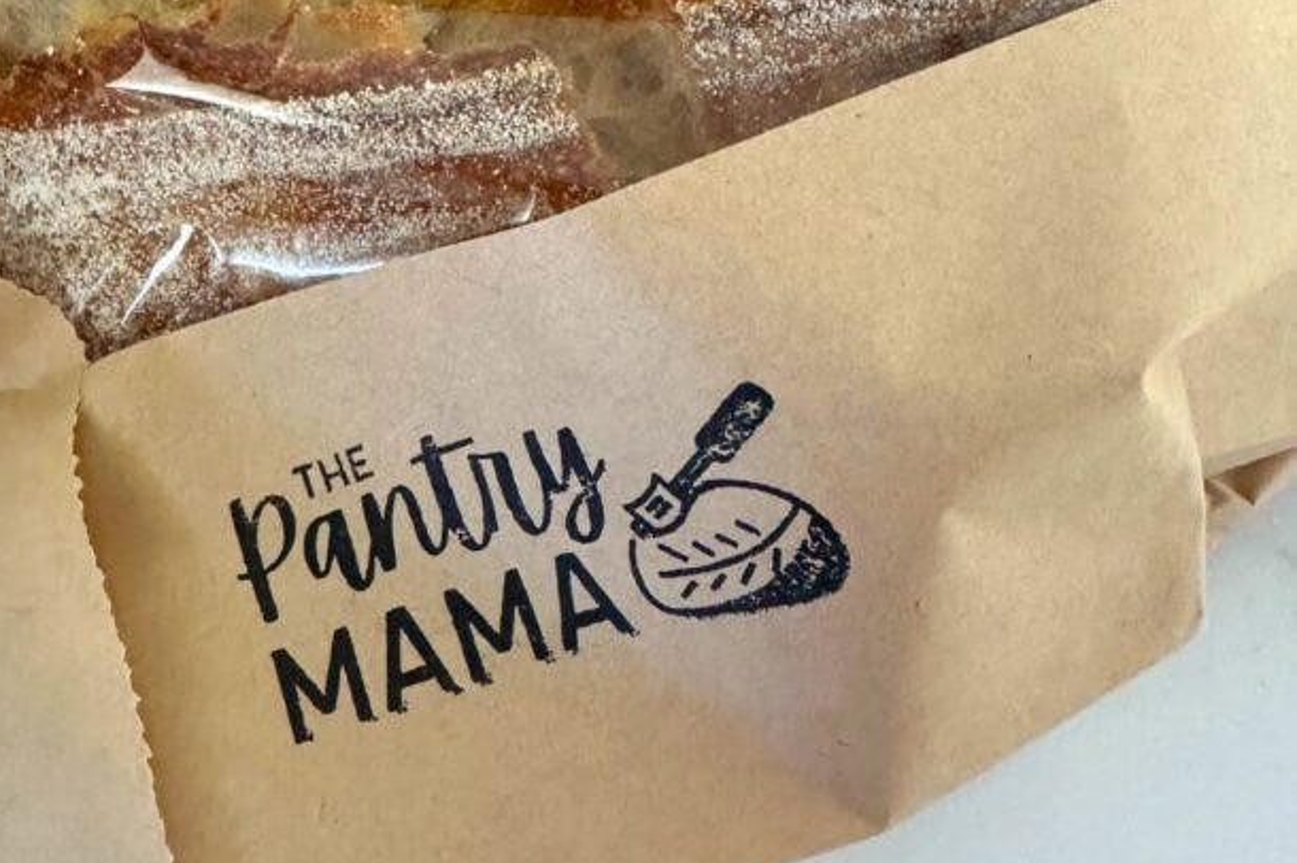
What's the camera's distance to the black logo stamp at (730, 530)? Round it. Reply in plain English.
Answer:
Looks like 33 cm.
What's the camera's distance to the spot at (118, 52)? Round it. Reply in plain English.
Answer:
Looks like 34 cm.
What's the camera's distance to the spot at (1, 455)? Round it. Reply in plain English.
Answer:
Looks like 33 cm.
